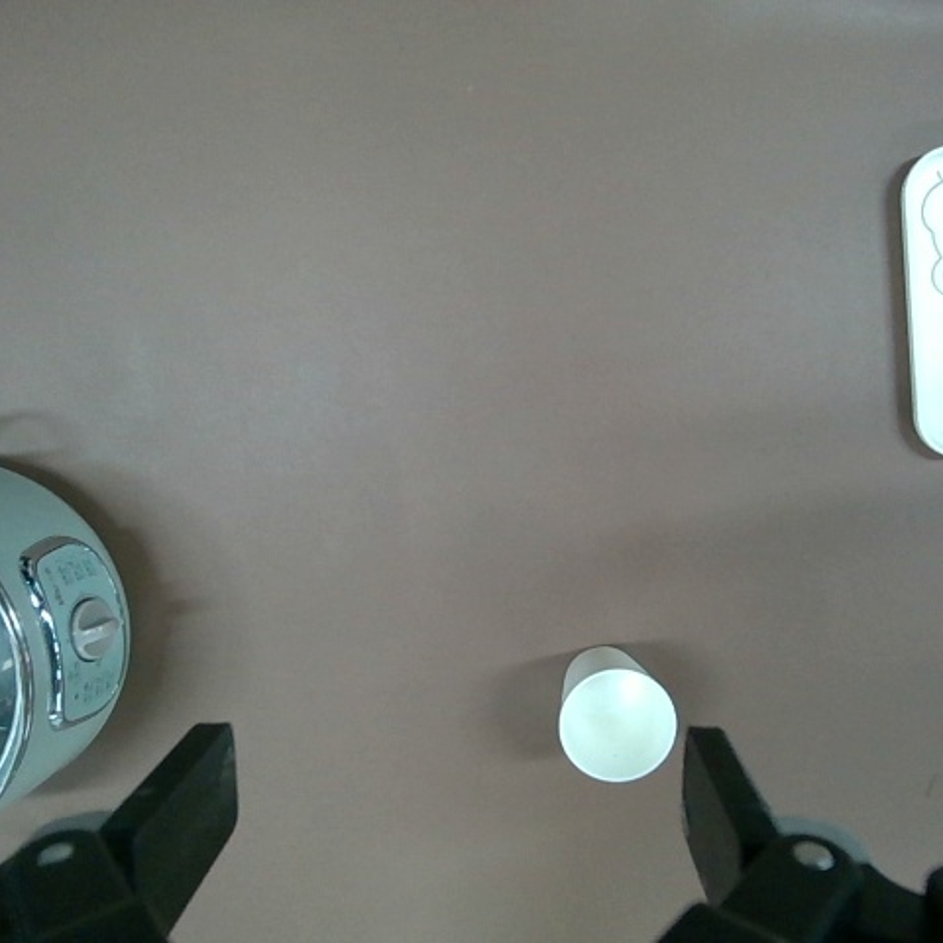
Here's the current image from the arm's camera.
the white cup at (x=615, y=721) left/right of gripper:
right
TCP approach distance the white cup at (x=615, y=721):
33.2 cm
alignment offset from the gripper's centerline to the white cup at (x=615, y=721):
right 8.2 cm, down 12.8 cm
